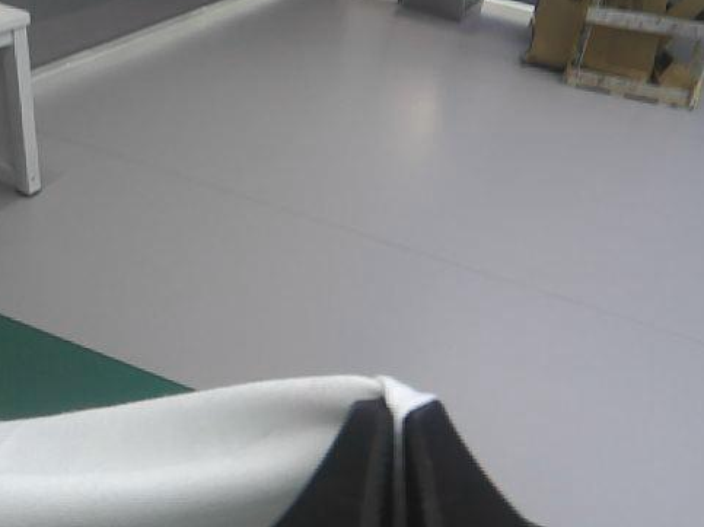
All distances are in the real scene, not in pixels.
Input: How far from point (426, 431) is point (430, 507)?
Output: 0.7 inches
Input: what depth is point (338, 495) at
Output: 3.4 inches
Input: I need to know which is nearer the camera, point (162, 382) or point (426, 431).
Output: point (426, 431)
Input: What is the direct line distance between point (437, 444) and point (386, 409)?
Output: 0.6 inches
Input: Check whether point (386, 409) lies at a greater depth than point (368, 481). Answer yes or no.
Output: yes
